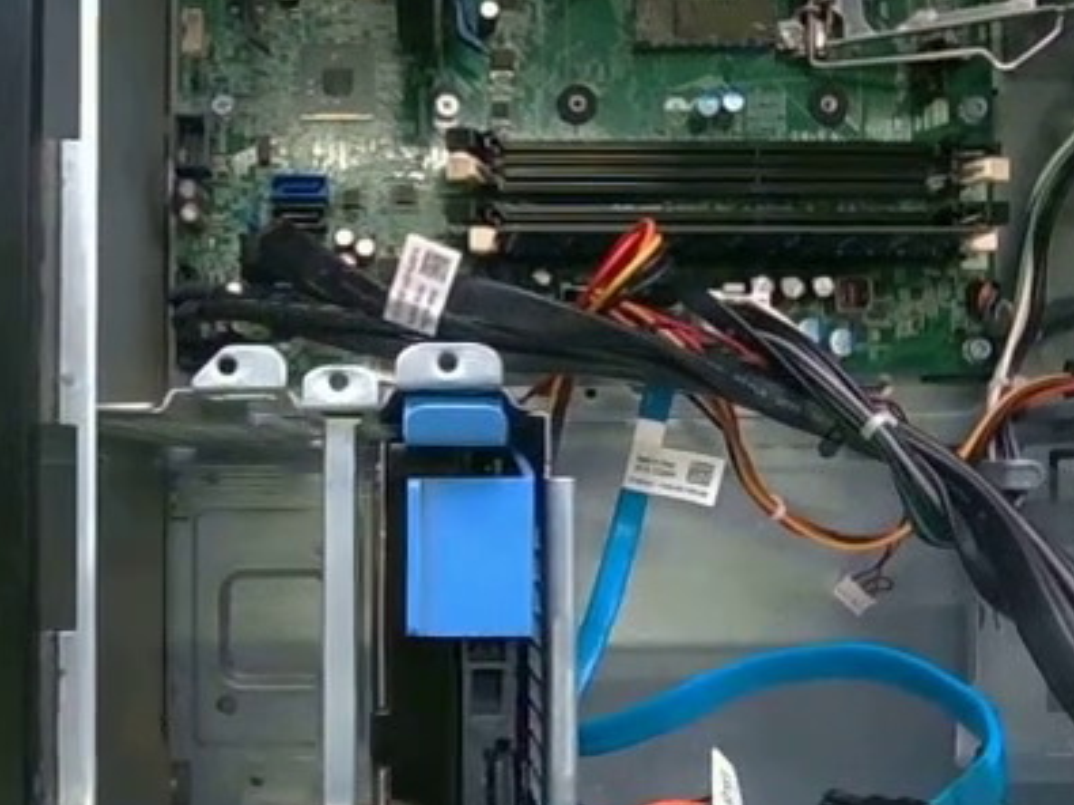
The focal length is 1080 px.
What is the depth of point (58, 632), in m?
0.167
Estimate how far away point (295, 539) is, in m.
0.333
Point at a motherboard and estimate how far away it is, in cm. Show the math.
Location: (501, 28)
Opposite edges: (178, 88), (993, 88)
Span in pixels = 993 − 178 = 815 px
True span ≈ 24.5 cm
Distance from the camera = focal length × true span / span in pixels = 1080 × 24.5 / 815 = 32.5 cm
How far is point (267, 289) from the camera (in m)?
0.289
